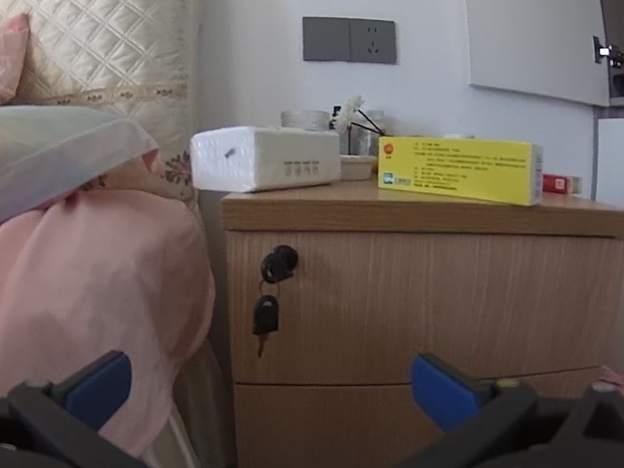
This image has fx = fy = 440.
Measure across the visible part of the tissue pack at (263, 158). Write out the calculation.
Real size ≈ 15.8 cm
Edges: (190, 161), (340, 156)
Apparent size = √((340 − 190)² + (161 − 156)²) = 150 px
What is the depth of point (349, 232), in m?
0.350
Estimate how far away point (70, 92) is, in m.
0.607
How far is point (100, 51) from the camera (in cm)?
59.7
